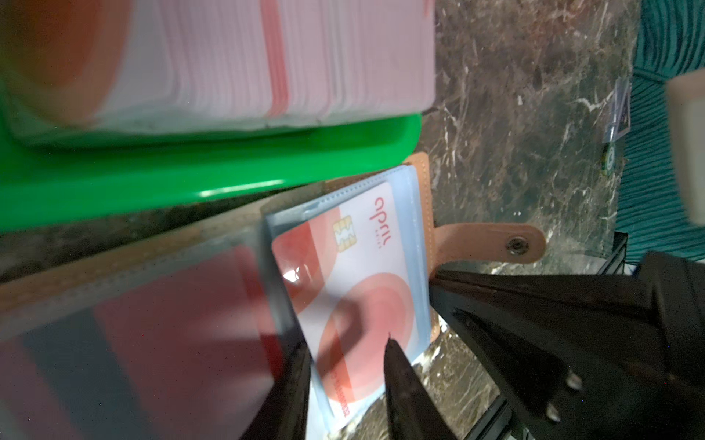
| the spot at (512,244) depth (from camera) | 4.8 in |
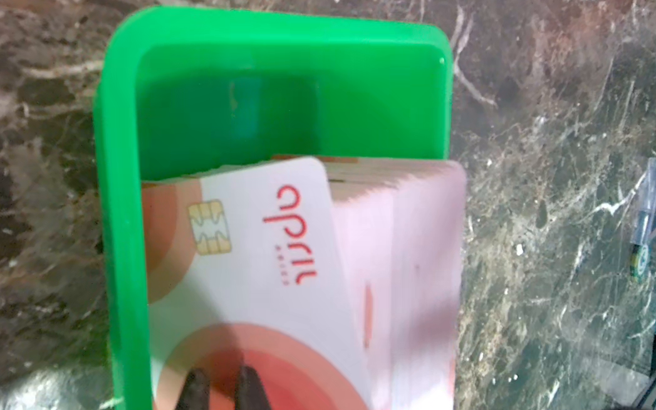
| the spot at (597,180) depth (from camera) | 14.1 in |
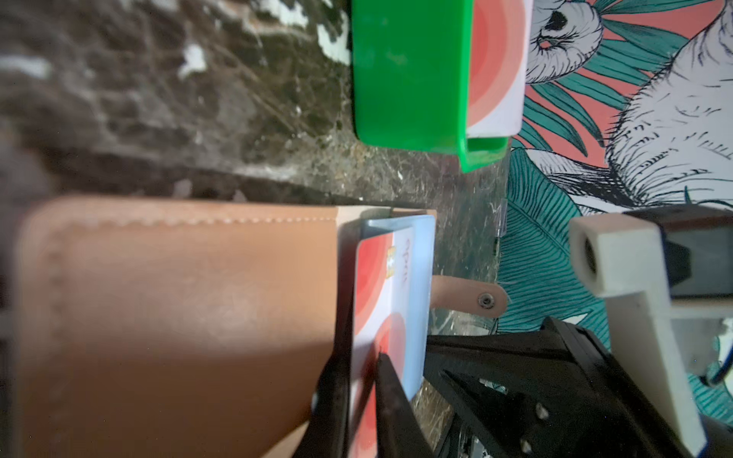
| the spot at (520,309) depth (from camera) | 22.1 in |
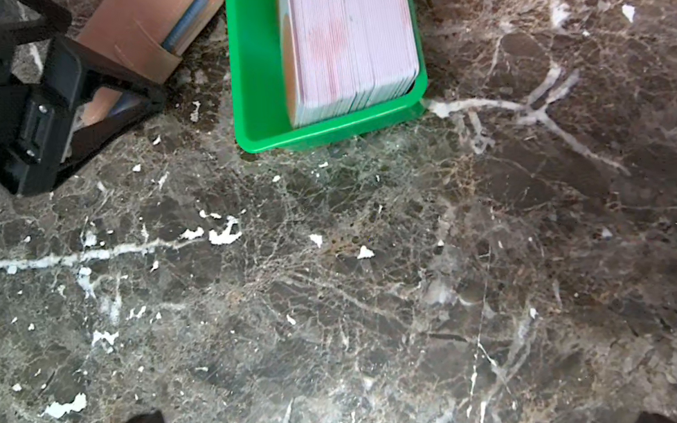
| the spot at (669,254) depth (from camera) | 7.1 in |
